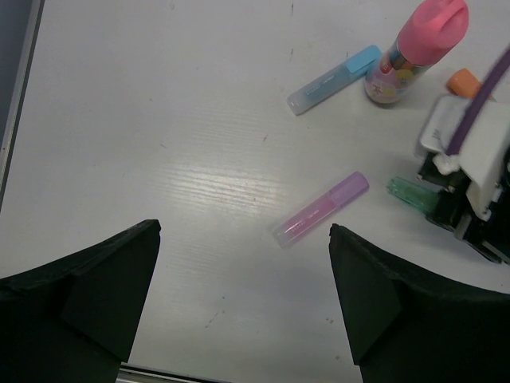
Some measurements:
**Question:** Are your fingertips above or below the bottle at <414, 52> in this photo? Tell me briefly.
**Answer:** The fingertips appear below the bottle at <414, 52> in the photo.

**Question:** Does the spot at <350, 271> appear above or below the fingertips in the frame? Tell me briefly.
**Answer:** In the frame, the spot at <350, 271> is below the fingertips.

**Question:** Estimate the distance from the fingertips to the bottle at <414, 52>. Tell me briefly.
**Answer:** roughly 0.214 metres

